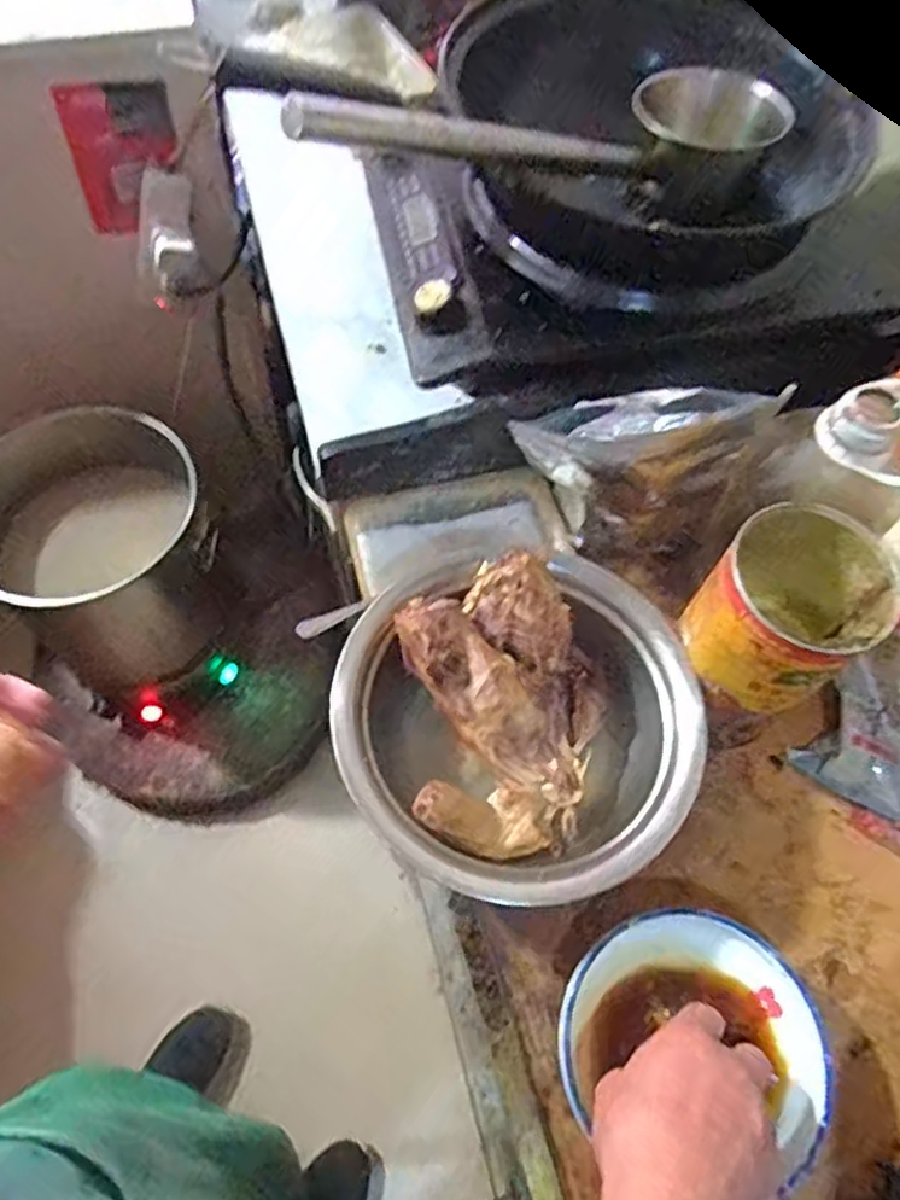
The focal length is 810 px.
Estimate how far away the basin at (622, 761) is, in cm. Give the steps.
Edges: (328, 729), (707, 729)
Real span: about 26.5 cm
Span in the image = 707 - 328 = 379 px
Distance from the camera = focal length * real span / span in the image = 810 * 26.5 / 379 = 56.6 cm
